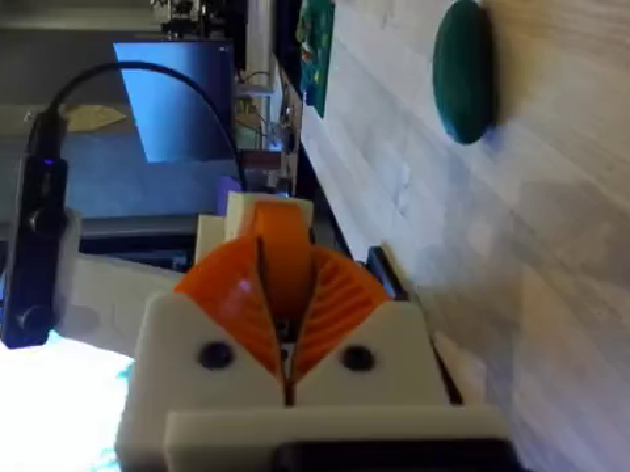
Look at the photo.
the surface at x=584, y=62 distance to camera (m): 0.2
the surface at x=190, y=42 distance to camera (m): 1.5
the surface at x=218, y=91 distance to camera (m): 1.7
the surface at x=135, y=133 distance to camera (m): 2.8
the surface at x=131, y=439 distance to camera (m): 0.1
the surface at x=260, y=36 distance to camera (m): 2.2
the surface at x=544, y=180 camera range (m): 0.3
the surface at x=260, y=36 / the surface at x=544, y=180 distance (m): 2.2
